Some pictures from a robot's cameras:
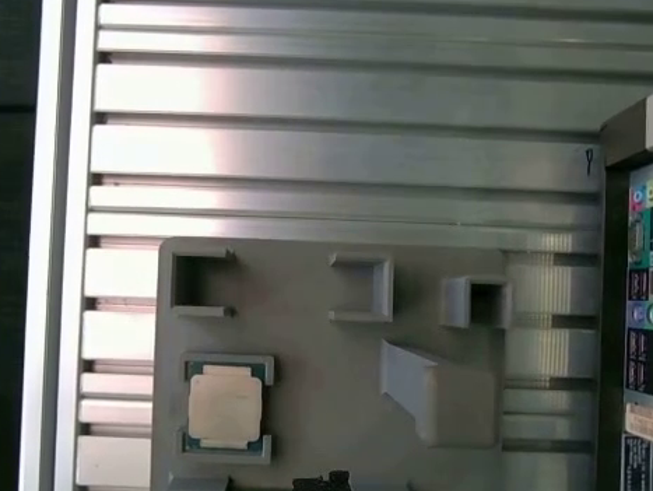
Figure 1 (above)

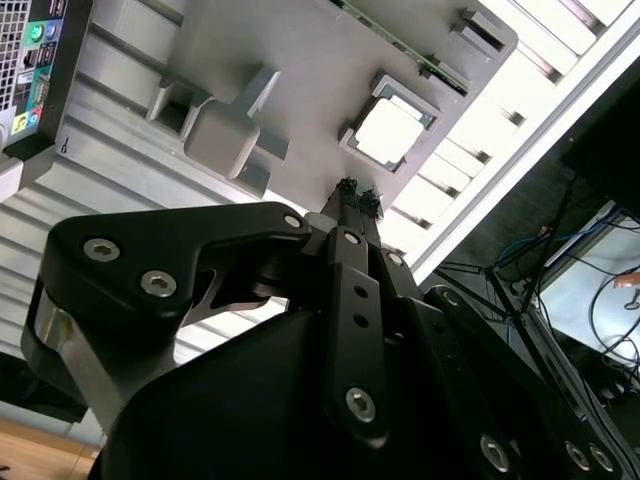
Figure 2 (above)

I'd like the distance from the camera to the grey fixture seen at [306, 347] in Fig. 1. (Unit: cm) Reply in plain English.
Close to 34.2 cm.
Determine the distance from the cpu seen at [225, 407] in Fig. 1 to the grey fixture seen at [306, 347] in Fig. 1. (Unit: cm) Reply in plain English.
6.1 cm or so.
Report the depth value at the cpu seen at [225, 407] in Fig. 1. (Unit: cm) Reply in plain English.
It's 32.1 cm away.
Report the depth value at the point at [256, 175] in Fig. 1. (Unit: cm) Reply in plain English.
About 35.8 cm from the camera.
